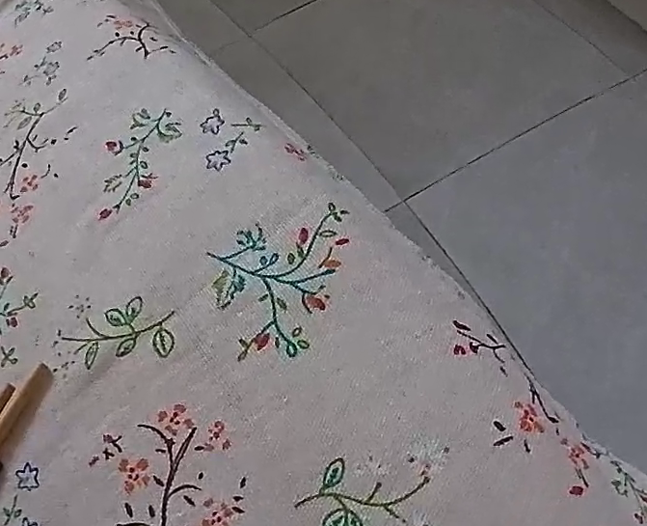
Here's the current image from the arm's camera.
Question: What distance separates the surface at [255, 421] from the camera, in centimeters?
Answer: 16.2

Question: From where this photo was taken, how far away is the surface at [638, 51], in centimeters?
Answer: 55.5

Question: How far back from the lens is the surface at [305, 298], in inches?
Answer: 7.0

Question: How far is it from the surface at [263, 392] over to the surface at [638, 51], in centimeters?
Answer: 60.2

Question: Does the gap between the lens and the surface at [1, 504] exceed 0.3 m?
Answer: no

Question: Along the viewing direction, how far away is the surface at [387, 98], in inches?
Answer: 22.3

